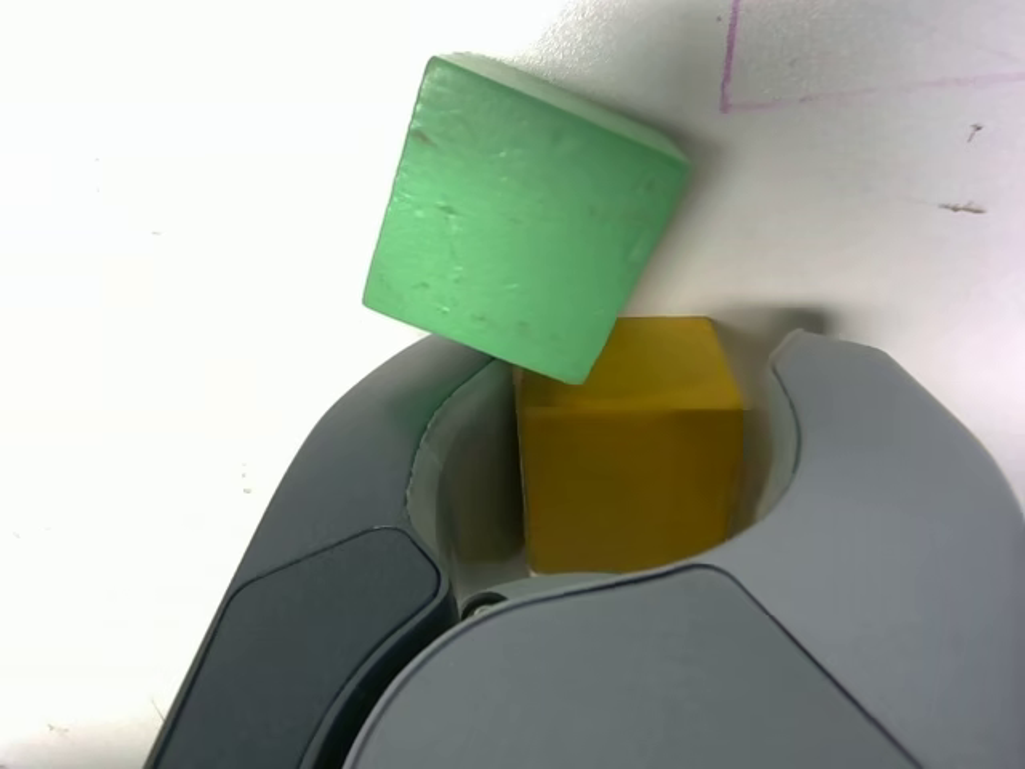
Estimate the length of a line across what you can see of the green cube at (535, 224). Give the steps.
True size: about 4.0 cm
Edge pixels: (398, 171), (643, 266)
Size in the image = sqrt((643 - 398)^2 + (266 - 171)^2) = 263 px
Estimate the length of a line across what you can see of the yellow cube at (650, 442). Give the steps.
True size: about 3.9 cm
Edge pixels: (520, 451), (743, 436)
Size in the image = sqrt((743 - 520)^2 + (451 - 436)^2) = 224 px
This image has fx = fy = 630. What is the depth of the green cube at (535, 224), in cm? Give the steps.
Distance = focal length * true size / size in the image = 630 * 4.0 / 263 = 9.6 cm
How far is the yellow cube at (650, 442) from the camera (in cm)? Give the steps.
Distance = focal length * true size / size in the image = 630 * 3.9 / 224 = 11.0 cm
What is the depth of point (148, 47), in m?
0.12
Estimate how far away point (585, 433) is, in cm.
11.0
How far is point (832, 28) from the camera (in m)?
0.11
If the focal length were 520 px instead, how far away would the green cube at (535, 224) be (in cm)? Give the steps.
Distance = focal length * true size / size in the image = 520 * 4.0 / 263 = 7.9 cm
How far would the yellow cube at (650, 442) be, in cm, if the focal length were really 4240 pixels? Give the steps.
Distance = focal length * true size / size in the image = 4240 * 3.9 / 224 = 73.8 cm
